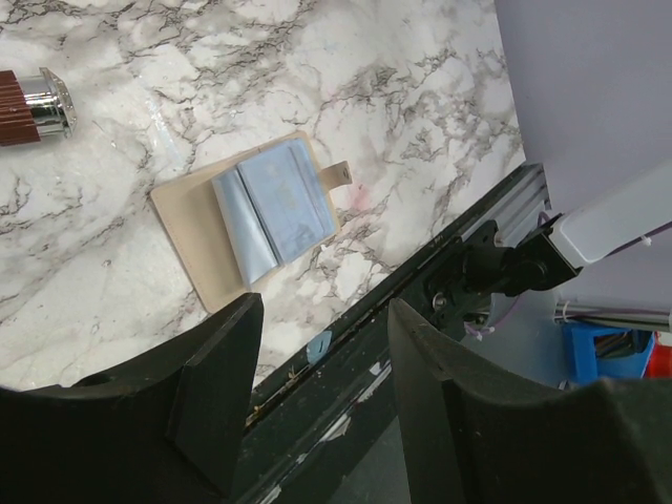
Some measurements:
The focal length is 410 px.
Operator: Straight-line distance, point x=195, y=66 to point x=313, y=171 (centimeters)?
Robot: Approximately 13.1 centimeters.
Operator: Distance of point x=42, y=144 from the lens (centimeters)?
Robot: Close to 25.0 centimeters.
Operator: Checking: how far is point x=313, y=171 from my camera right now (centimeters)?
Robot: 38.8 centimeters from the camera.
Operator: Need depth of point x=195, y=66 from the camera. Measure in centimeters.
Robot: Maybe 31.6 centimeters.
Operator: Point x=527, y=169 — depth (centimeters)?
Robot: Looks like 72.9 centimeters.
